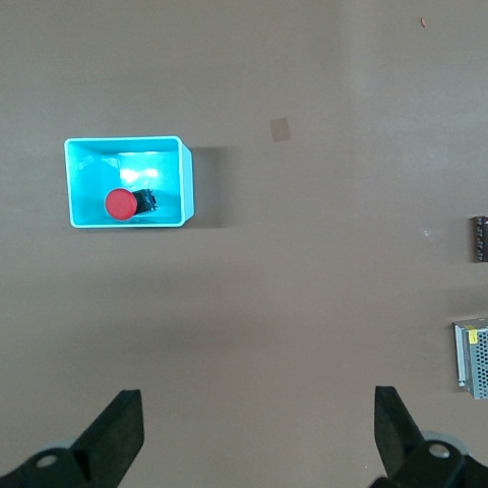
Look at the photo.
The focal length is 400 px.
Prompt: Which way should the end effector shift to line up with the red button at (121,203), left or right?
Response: Left.

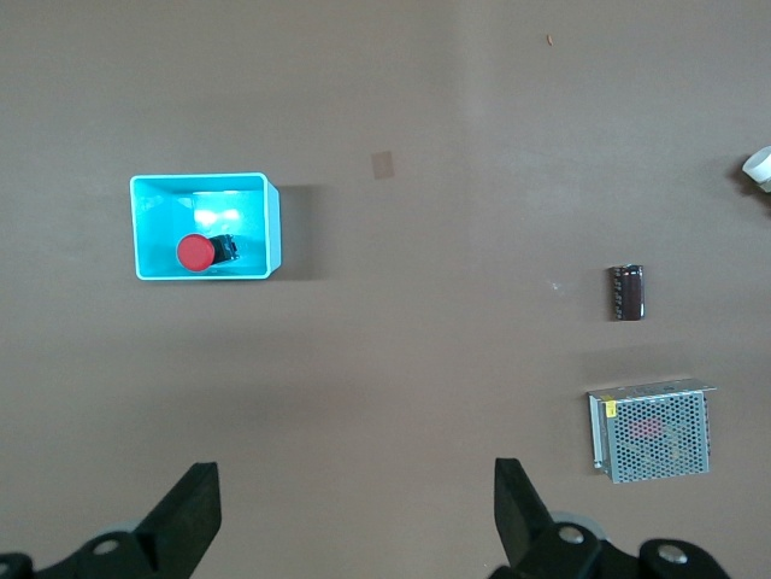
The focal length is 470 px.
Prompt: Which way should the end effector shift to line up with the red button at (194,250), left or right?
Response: Left.

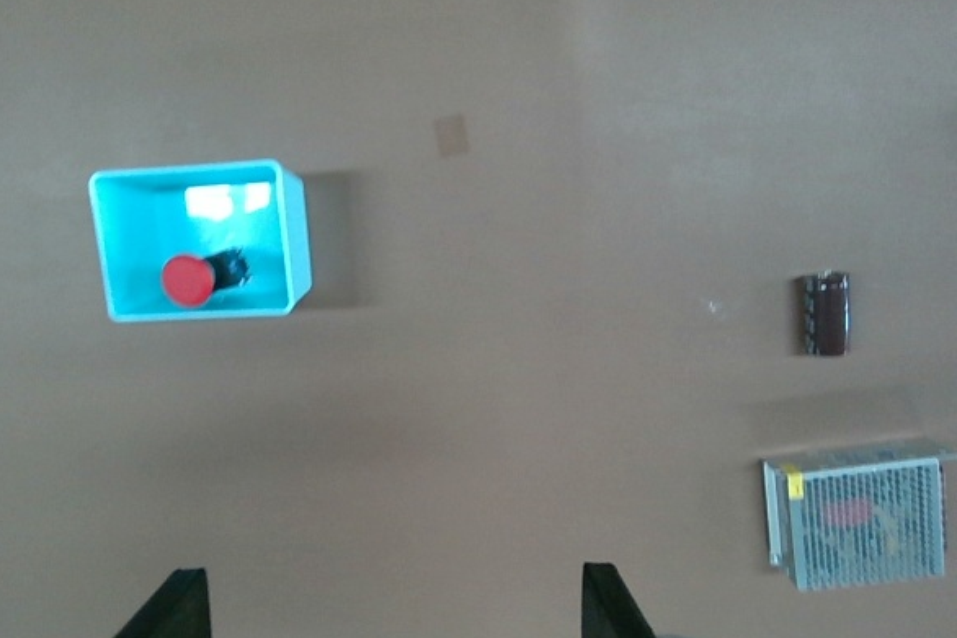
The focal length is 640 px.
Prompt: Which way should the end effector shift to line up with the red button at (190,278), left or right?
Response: Left.

